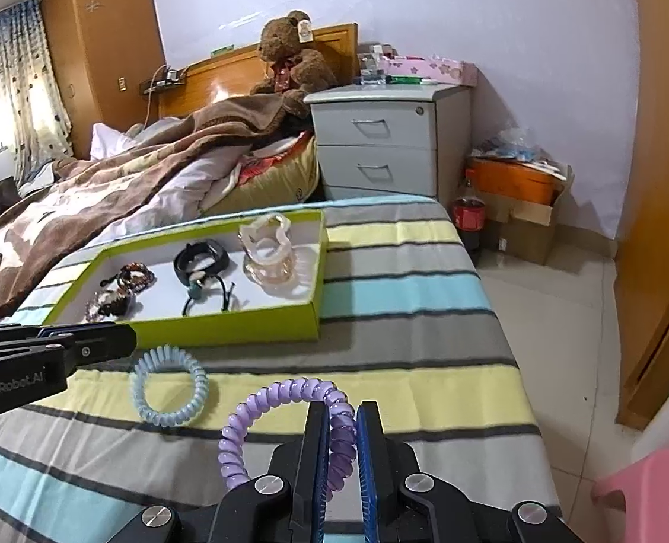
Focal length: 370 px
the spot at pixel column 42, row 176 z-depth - 1906 millimeters
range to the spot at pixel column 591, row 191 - 1097 millimeters
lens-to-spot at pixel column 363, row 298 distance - 290 millimeters
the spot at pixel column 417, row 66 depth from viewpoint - 1097 millimeters
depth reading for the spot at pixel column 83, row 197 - 1084 millimeters
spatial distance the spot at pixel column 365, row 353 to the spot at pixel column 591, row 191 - 1319 millimeters
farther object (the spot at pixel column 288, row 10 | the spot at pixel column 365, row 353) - the spot at pixel column 288, row 10
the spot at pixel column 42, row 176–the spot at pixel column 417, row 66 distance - 2447 millimeters
